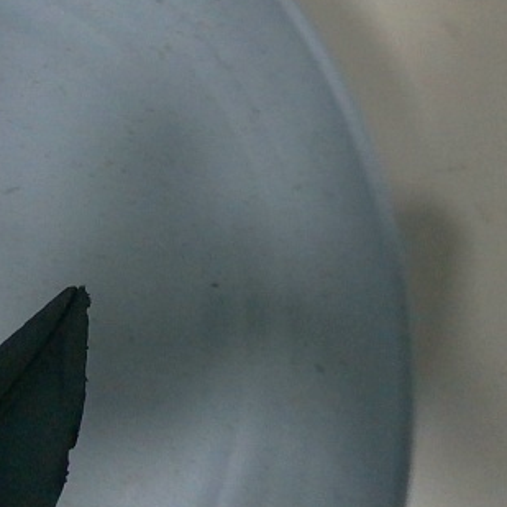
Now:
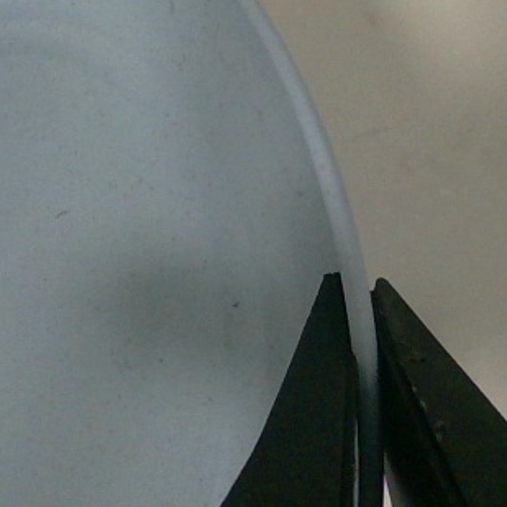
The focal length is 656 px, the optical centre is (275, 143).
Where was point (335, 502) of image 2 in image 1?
on the gripper
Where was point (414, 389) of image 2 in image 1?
on the gripper
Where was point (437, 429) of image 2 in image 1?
on the gripper
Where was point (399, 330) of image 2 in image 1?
on the gripper
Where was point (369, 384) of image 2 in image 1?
on the gripper
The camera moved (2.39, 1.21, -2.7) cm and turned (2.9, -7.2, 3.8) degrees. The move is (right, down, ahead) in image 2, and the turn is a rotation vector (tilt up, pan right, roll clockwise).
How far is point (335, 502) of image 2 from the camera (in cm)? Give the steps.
In image 1: it moves with the camera, so can't triangulate
Depth by eye ≈ 6.0 cm
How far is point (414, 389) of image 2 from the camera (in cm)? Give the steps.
In image 1: it moves with the camera, so can't triangulate
Depth by eye ≈ 7.4 cm
